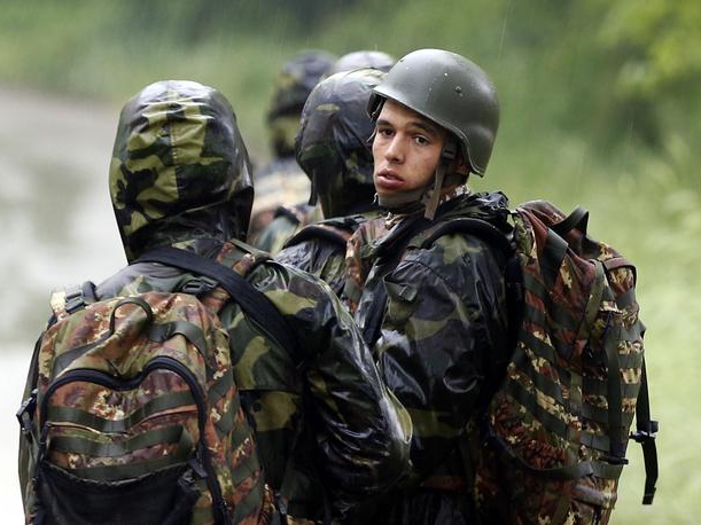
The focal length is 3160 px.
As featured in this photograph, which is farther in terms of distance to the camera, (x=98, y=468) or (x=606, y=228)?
(x=606, y=228)

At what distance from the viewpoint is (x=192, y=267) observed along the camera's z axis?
23.9ft

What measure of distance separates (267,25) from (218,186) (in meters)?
48.5

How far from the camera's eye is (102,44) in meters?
58.1

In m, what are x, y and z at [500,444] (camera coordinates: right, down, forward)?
(0.40, 0.48, 8.37)

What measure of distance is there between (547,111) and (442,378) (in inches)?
1201

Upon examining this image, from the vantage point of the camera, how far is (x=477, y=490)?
851cm

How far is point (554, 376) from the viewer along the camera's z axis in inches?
329

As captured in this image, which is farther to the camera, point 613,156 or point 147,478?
point 613,156

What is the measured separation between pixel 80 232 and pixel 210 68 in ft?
63.9

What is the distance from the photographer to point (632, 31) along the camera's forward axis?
31273 millimetres

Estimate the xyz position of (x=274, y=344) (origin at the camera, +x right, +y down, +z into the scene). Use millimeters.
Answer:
(-175, 190, 7309)

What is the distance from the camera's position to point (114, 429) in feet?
21.7

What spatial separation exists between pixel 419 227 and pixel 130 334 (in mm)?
2038

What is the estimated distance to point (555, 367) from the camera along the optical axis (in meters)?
8.40

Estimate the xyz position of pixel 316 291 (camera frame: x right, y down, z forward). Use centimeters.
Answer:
(-8, 7, 739)

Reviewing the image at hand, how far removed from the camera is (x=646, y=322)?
871 inches

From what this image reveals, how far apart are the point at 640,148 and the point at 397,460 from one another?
1080 inches

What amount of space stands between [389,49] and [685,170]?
16597 millimetres

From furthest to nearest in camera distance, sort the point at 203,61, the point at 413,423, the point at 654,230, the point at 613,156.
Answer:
the point at 203,61, the point at 613,156, the point at 654,230, the point at 413,423

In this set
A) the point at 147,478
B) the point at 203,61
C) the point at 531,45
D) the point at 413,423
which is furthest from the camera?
the point at 203,61

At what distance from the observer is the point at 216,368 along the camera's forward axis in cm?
699

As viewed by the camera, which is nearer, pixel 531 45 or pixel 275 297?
pixel 275 297
